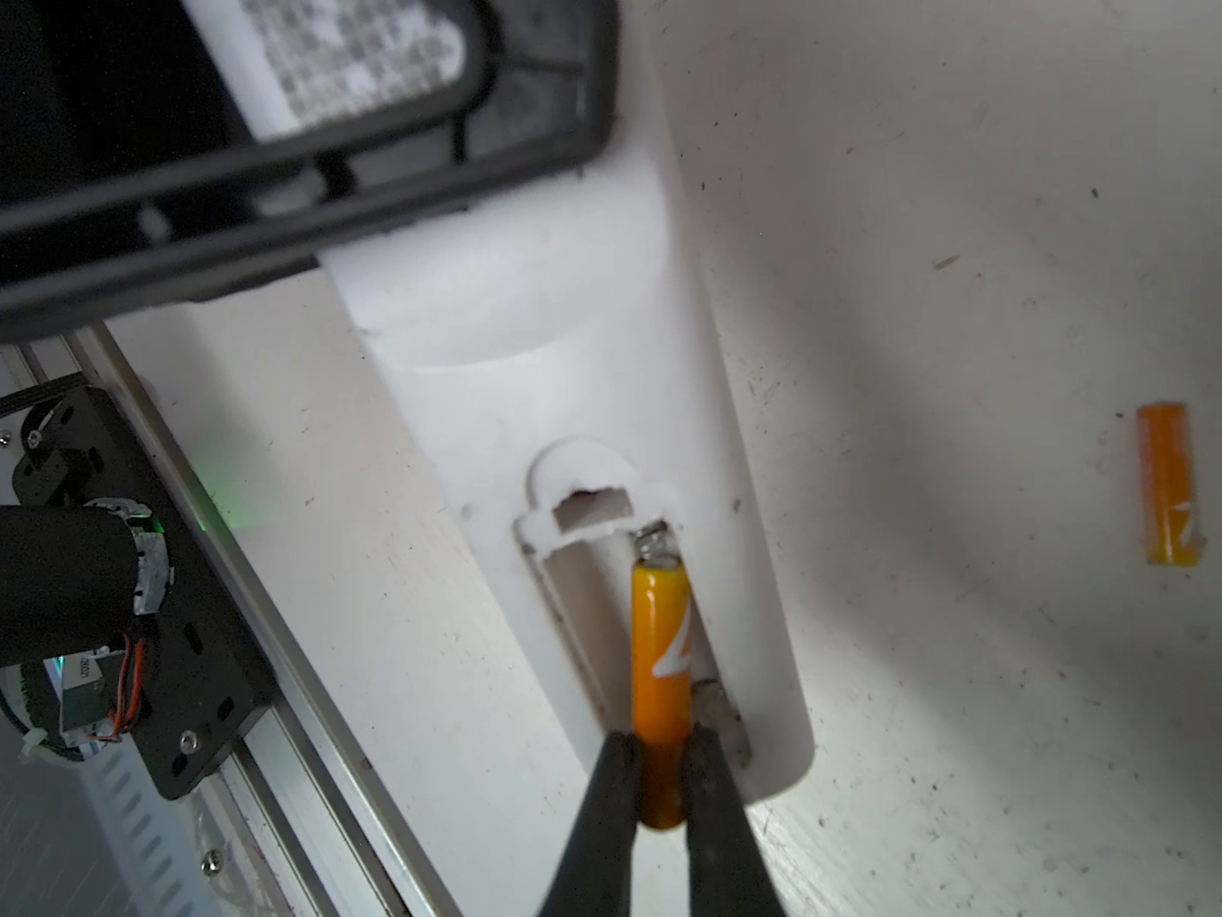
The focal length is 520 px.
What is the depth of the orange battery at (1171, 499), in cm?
13.7
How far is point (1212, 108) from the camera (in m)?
0.159
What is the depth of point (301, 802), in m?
0.226
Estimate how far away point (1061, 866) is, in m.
0.152
